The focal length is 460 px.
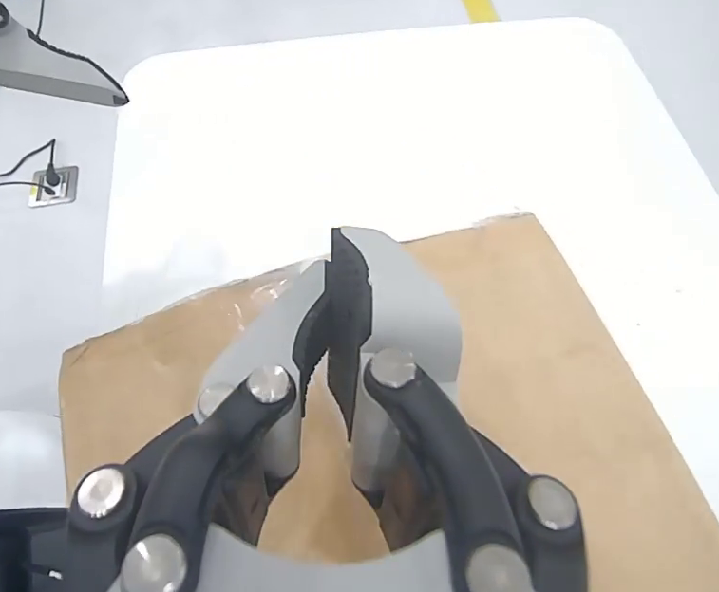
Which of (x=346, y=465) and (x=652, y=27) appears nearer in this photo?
(x=346, y=465)

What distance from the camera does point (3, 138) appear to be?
1.19m

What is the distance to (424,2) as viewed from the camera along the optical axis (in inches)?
56.21

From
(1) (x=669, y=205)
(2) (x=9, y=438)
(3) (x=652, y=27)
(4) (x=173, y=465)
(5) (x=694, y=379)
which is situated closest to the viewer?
(4) (x=173, y=465)

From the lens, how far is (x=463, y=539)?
6.3 cm

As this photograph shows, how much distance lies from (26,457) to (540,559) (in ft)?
2.45

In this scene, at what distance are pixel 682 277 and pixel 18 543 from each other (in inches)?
33.99

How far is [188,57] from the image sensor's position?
0.49 metres

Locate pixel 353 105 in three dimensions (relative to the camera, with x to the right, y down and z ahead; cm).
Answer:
(-1.1, -20.0, 47.1)

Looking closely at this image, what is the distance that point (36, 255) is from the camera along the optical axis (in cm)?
106.0

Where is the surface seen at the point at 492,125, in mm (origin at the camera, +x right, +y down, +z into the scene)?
(134, -176, 468)

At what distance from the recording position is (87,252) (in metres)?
1.08

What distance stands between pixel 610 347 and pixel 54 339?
1.12 meters

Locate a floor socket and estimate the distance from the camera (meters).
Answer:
[57,194], 1.129 meters

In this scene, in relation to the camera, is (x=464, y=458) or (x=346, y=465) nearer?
(x=464, y=458)

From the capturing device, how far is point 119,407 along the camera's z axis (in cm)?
18.7

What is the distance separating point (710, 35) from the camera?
1425 millimetres
